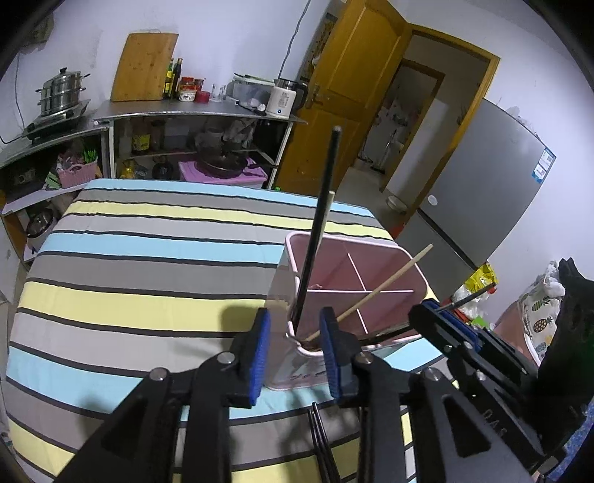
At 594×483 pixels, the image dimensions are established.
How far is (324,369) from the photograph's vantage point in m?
0.20

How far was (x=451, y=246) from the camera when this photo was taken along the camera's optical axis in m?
0.99

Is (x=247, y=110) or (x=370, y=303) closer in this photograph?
(x=370, y=303)

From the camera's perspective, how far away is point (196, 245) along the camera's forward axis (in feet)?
1.05

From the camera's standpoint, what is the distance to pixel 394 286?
0.775 ft

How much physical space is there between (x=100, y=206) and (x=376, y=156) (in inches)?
158.08

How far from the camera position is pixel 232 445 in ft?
0.52

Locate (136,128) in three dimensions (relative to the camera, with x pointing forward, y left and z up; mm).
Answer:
(904, 883, 710)

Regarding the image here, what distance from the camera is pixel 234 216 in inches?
15.82

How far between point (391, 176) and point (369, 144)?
2.686 ft

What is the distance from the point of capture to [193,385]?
0.206 feet

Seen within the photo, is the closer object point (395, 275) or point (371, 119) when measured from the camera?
point (395, 275)

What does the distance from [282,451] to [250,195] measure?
0.46 metres

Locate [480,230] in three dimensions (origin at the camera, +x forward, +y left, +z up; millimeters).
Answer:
(849, -930, 123)

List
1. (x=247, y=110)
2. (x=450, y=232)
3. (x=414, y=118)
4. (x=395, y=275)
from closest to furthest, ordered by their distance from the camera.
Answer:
(x=395, y=275), (x=450, y=232), (x=247, y=110), (x=414, y=118)

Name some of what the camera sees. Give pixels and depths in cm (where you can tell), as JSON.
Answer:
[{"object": "steamer pot", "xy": [61, 93]}, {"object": "black chopstick", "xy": [316, 230], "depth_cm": 11.0}, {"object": "pink divided holder", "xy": [386, 275]}, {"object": "steel counter", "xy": [185, 107], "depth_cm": 84.6}, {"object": "striped tablecloth", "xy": [149, 260], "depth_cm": 26.6}, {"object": "grey fridge", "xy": [483, 193], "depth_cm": 79.5}]

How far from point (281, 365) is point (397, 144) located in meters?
4.06

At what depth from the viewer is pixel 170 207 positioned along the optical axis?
1.200ft
